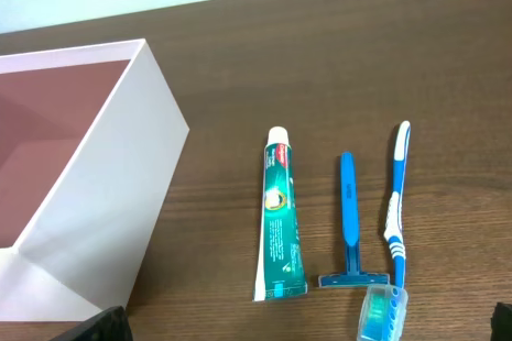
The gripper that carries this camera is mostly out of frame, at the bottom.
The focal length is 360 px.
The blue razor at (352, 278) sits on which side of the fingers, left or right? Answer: right
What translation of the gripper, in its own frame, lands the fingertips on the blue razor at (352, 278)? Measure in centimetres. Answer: right: 3.1; down: 7.0; forward: 11.1
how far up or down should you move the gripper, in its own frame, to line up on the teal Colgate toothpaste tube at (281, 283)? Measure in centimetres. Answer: down: 7.1
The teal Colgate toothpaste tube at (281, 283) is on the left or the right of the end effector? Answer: left
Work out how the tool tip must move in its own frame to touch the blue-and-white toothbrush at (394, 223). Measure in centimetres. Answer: right: 6.1; down: 4.5; forward: 13.8
